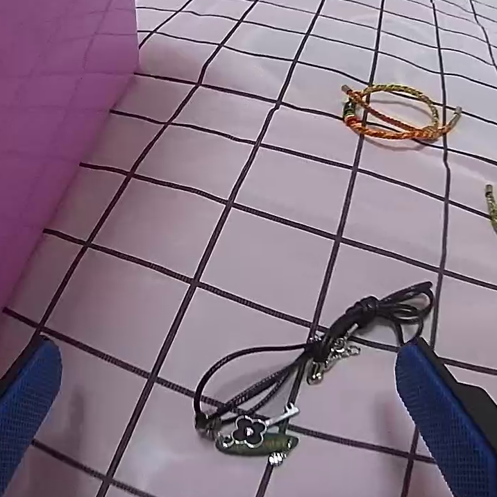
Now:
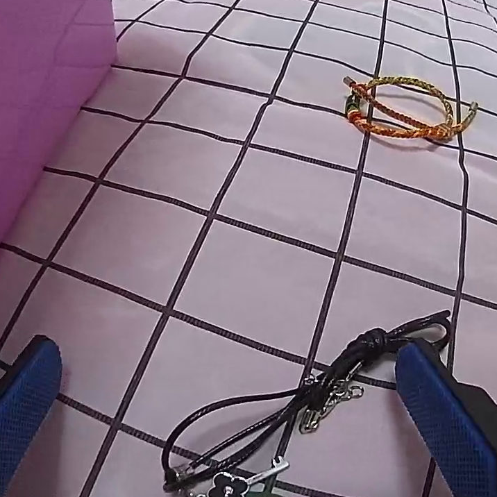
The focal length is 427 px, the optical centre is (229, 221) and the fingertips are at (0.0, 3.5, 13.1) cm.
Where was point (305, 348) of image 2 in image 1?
[310, 313]
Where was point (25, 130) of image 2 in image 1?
[59, 130]
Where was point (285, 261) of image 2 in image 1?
[292, 242]
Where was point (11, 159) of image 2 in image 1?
[48, 156]
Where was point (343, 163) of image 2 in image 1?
[341, 160]
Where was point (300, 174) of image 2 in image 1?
[304, 170]
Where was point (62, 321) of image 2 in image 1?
[103, 290]
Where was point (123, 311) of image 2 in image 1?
[157, 282]
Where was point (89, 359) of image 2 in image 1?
[128, 322]
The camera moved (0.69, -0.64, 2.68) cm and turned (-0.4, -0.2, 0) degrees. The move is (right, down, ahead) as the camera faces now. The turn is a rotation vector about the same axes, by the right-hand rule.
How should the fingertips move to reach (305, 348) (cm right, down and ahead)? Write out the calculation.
In image 1: (310, 313)
Lens distortion: small
Without the rotation = (310, 313) rotated by (0.4, 0.2, 0) degrees = (311, 310)
Parallax in y = 310 − 348 = -38 px
Pixels from centre = 310 − 221 = 89 px
Depth = (focal length × move down − pixels from centre × move ahead) ÷ parallax = (427 × (-0.64) − 89 × 2.68) ÷ (-38) = (-273.28 − 238.52) ÷ (-38) = -511.8 ÷ (-38) = 13.5 cm
Right of the camera ≈ 2.5 cm
Down from the camera ≈ 4.2 cm
Offset = (right, down, depth) − fingertips = (2.5, 4.2, 13.5) − (0.0, 3.5, 13.1) = (2.5, 0.7, 0.4) cm
Between the fingers? maybe
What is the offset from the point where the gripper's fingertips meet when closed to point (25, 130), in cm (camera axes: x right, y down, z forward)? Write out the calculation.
In image 1: (59, 130)
Lens distortion: too large to triangulate
Depth by eye ≈ 14.2 cm
Right of the camera ≈ -7.6 cm
Down from the camera ≈ -3.4 cm
Offset = (right, down, depth) − fingertips = (-7.6, -3.4, 14.2) − (0.0, 3.5, 13.1) = (-7.6, -6.9, 1.1) cm
Between the fingers? no
